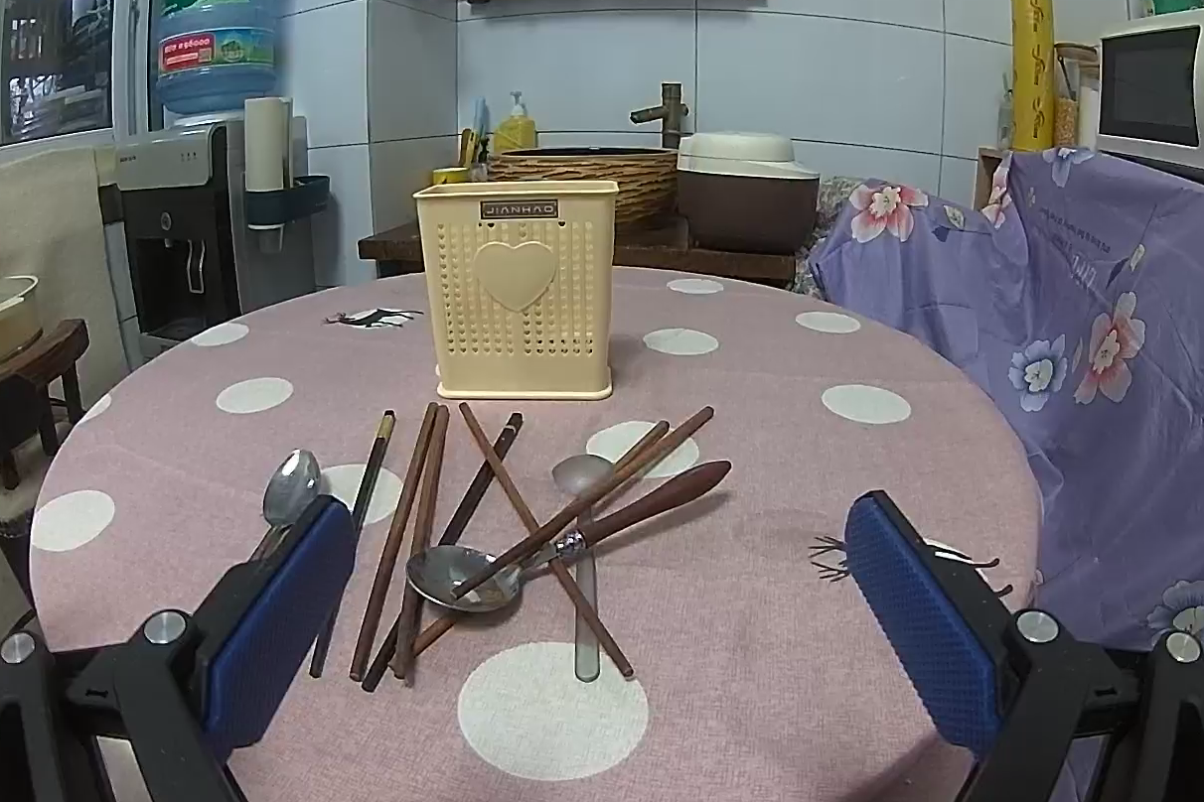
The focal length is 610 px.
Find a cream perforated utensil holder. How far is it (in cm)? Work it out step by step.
Location: (517, 254)
Opposite edges: (427, 289), (611, 289)
Apparent size = 611 - 427 = 184 px
Physical size ≈ 13.2 cm
Depth = focal length × physical size / apparent size = 610 × 13.2 / 184 = 43.8 cm
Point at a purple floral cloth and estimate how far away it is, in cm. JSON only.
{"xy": [1069, 304], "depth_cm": 76.9}
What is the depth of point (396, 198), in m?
1.230
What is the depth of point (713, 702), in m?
0.197
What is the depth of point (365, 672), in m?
0.205
